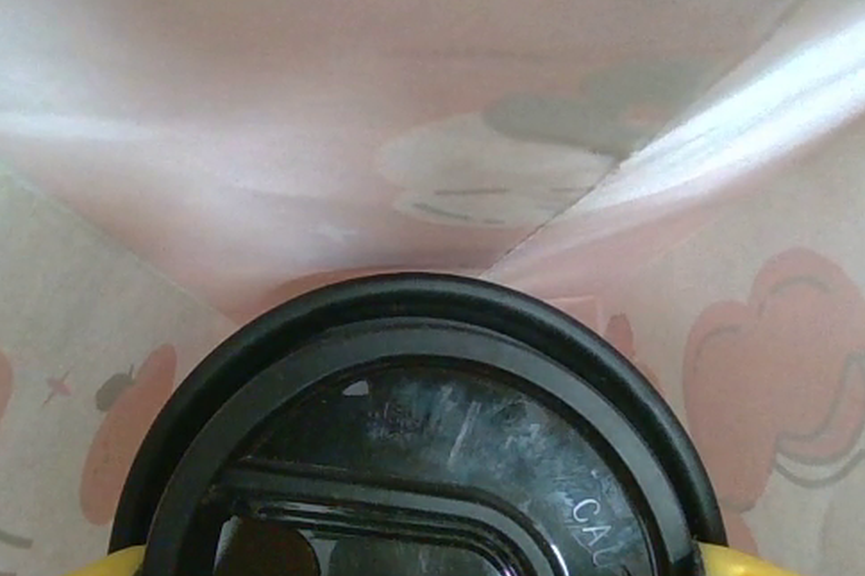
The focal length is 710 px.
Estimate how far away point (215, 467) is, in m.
0.09
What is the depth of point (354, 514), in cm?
8.6
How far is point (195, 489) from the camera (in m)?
0.09
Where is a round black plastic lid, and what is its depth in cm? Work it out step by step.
Pixel: (499, 501)
Opposite edges: (118, 515), (717, 515)
Apparent size = 717 − 118 = 599 px
Real size ≈ 8.0 cm
Depth = focal length × real size ÷ apparent size = 710 × 8.0 ÷ 599 = 9.5 cm
